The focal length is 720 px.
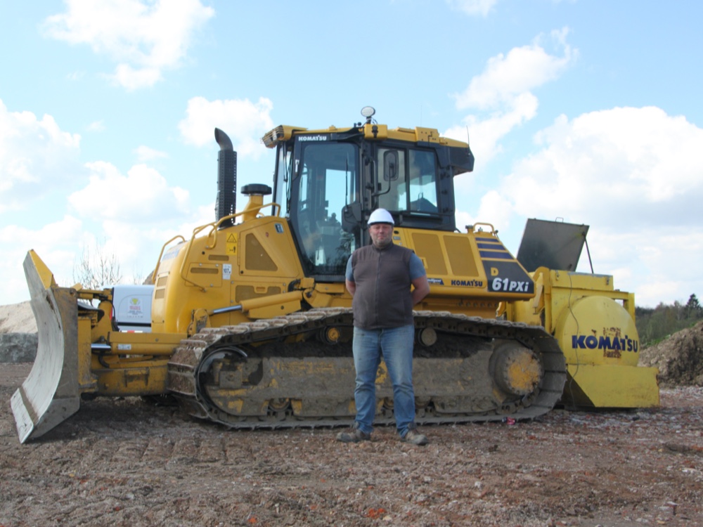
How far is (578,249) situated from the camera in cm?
981

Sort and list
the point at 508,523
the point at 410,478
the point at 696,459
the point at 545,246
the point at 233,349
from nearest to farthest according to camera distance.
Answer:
the point at 508,523 → the point at 410,478 → the point at 696,459 → the point at 233,349 → the point at 545,246

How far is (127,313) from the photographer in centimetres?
1339

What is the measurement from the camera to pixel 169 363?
688cm

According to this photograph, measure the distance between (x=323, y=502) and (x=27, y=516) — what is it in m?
1.48

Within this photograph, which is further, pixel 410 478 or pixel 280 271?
pixel 280 271

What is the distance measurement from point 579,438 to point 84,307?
4609 millimetres

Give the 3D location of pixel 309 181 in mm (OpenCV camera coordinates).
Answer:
(-449, -880, 7777)

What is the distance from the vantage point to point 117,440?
5734 millimetres

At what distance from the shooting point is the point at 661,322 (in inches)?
784

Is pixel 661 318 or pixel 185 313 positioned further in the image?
pixel 661 318

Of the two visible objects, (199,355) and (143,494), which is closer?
(143,494)

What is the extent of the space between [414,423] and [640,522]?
2420 millimetres

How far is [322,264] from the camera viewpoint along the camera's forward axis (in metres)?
7.69

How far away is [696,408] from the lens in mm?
9398

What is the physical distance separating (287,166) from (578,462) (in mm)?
4366

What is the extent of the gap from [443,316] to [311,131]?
2.48 metres

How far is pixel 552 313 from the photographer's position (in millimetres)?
8797

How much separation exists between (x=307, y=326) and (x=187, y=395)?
1284 millimetres

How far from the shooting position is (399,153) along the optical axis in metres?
7.95

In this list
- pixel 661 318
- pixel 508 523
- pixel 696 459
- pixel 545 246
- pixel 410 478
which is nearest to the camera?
pixel 508 523

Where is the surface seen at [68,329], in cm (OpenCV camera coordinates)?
(-239, 56, 612)

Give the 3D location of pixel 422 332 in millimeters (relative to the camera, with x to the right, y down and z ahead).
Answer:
(731, 709, 7488)
